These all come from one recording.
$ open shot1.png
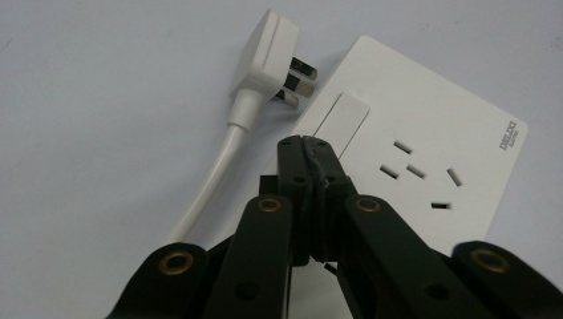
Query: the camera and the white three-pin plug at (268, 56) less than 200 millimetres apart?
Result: yes
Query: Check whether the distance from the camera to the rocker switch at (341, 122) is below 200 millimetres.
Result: yes
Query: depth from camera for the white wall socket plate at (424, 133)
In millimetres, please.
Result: 121
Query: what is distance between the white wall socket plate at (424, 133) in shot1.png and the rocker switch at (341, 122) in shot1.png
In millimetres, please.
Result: 35
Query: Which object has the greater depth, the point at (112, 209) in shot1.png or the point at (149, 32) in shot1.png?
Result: point at (149, 32) in shot1.png
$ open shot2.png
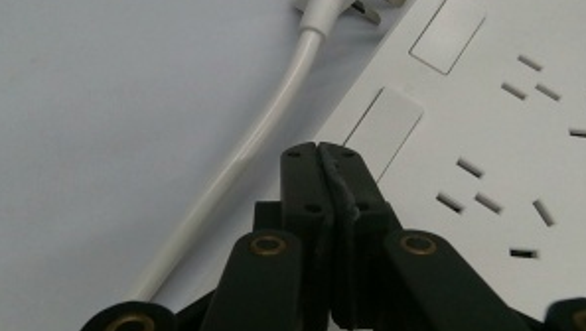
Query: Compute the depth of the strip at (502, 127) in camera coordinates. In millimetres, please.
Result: 128
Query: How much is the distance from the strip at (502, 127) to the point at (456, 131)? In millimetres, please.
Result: 14
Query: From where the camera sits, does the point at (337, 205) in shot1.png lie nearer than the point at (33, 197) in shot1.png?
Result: yes
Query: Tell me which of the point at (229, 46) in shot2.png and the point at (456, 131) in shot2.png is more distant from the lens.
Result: point at (229, 46) in shot2.png
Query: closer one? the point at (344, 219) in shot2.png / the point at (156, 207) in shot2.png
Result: point at (344, 219) in shot2.png
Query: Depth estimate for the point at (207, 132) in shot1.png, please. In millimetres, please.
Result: 145
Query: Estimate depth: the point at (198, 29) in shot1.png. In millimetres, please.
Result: 163
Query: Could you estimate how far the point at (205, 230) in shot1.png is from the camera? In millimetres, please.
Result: 131
